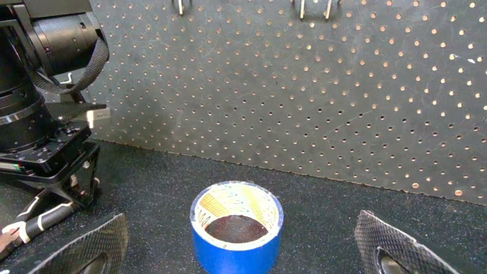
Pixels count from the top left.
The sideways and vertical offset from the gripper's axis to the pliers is 0.237m to the left and 0.139m down.
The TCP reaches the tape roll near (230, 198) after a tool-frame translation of 0.015m to the left, 0.114m down and 0.139m forward.
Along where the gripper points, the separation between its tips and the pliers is 0.125m.
